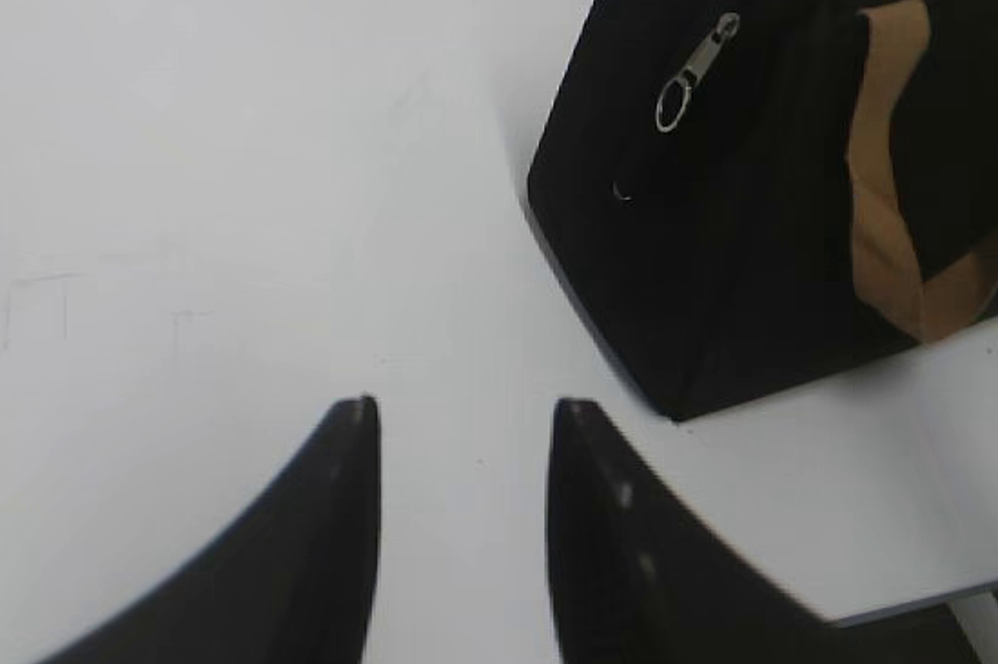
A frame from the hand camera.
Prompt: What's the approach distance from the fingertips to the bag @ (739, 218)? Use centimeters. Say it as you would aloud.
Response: Twenty centimetres

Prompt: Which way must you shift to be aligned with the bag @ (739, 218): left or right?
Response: Right

